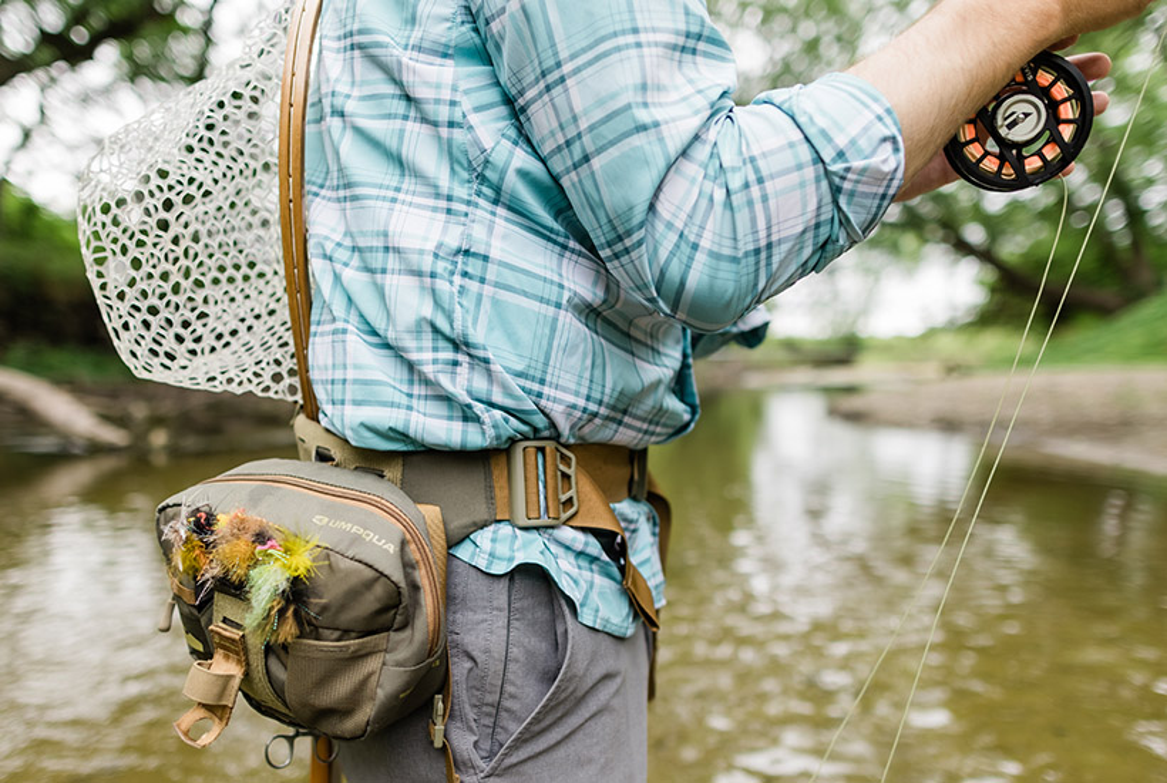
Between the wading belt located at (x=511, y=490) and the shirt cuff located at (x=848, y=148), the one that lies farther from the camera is the wading belt.
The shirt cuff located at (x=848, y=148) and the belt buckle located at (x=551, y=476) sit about 29.7 centimeters from each other.
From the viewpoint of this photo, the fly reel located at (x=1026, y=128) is 77.2 centimeters away.
